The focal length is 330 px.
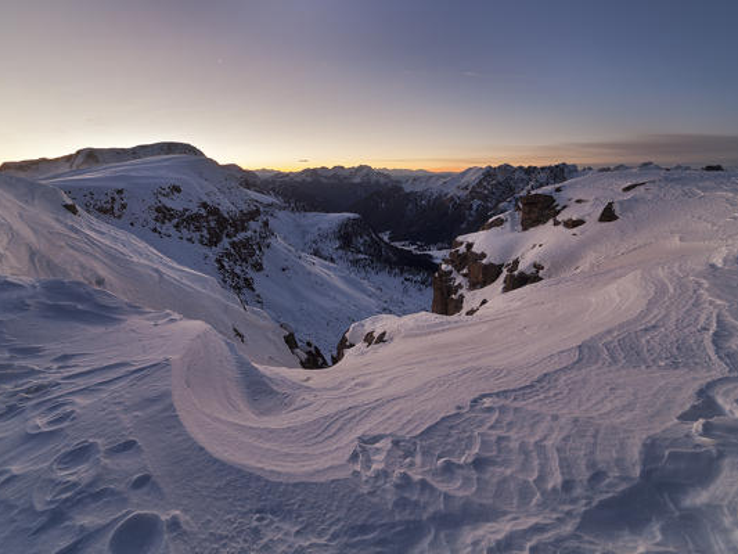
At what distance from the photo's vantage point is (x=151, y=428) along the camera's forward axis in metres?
3.58

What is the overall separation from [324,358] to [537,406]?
84.3ft

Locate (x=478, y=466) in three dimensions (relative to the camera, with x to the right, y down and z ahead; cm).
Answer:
(109, 188, 325)

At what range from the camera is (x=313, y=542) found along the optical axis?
2524 millimetres

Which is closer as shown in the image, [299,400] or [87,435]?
[87,435]

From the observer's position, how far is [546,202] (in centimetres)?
3322

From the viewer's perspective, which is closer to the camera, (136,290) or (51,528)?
(51,528)

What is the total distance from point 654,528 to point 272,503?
2.98 meters

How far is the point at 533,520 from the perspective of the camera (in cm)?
260

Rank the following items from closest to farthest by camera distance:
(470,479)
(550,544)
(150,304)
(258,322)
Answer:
(550,544) < (470,479) < (150,304) < (258,322)

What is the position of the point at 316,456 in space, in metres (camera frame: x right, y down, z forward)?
(-0.57, 1.95, 3.52)

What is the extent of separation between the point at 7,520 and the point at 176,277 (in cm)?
1732

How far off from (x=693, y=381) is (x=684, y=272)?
586 centimetres

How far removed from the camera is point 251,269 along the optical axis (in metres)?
42.5

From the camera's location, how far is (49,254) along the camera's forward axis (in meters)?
10.6

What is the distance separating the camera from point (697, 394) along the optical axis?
3.81 meters

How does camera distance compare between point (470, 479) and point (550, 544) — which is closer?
point (550, 544)

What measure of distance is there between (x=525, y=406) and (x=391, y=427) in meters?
1.72

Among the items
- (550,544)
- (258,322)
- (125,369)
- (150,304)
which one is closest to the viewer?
(550,544)

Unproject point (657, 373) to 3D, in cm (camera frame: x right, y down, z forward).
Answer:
(393, 132, 449)

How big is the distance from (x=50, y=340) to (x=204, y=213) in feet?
142

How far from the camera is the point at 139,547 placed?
2364 mm

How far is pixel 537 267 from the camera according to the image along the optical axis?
2482 cm
